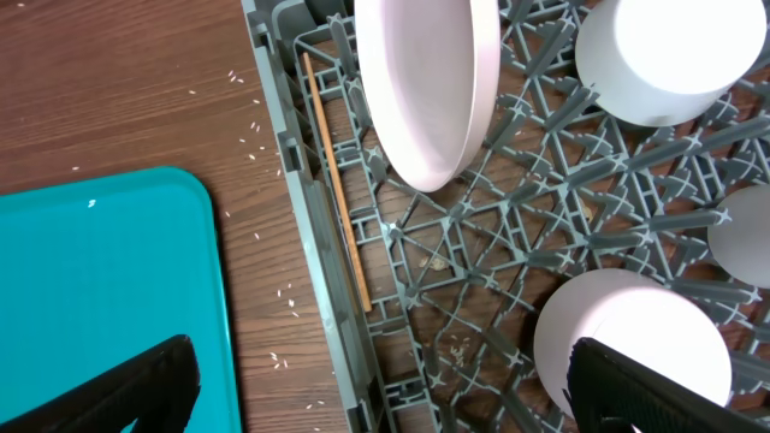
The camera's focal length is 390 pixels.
[INFO] the dish rack at (x=457, y=251) L/R: Right
[INFO] fingertips to the dish rack at (x=457, y=251) along approach axis: 9 inches
